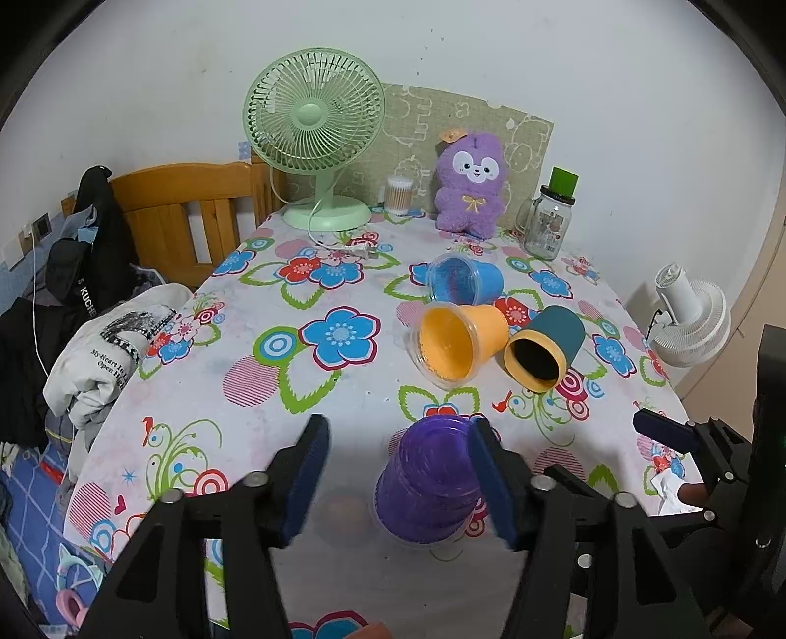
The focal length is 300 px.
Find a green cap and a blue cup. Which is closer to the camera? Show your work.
Green cap: pixel (563, 180), depth ≈ 43.1 cm
Blue cup: pixel (460, 280), depth ≈ 35.1 cm
Comparison: 35.1 < 43.1
Answer: blue cup
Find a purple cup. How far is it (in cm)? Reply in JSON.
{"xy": [427, 493], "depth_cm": 12.9}
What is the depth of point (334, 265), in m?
0.42
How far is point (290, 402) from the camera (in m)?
0.25
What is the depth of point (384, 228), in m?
0.53
